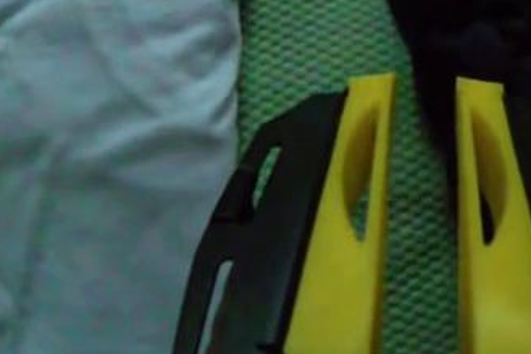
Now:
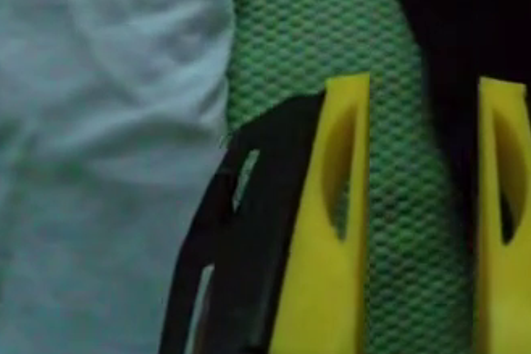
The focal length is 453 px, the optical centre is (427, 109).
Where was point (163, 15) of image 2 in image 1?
[177, 36]
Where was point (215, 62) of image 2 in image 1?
[225, 76]
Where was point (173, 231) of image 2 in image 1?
[190, 231]
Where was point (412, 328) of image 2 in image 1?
[409, 328]
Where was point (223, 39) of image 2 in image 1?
[232, 56]
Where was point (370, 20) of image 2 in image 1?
[366, 34]
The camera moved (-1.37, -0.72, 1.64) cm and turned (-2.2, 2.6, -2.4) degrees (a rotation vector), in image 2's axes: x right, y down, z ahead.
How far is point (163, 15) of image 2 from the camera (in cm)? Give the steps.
Match in image 1: (177, 36)
Lens distortion: too large to triangulate
Estimated depth ≈ 17.4 cm
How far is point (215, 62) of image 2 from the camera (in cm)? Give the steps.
Match in image 1: (225, 76)
Lens distortion: too large to triangulate
Estimated depth ≈ 18.6 cm
